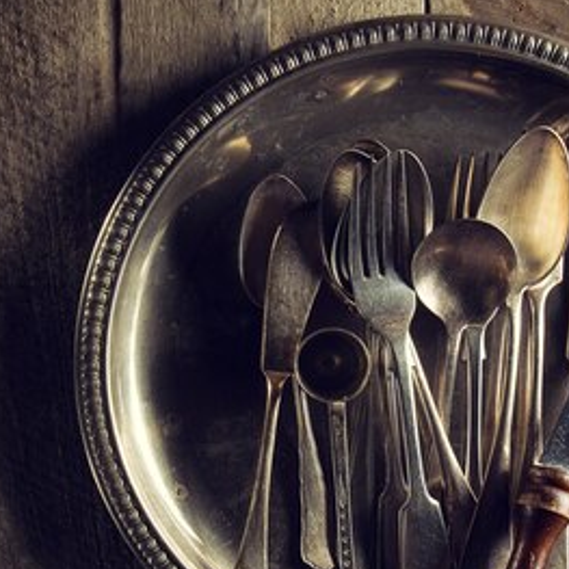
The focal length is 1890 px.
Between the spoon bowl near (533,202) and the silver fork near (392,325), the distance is 3.4 in.
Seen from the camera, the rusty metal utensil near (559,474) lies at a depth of 32.5 in.
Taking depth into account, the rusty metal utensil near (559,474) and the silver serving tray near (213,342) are 6.9 in apart.
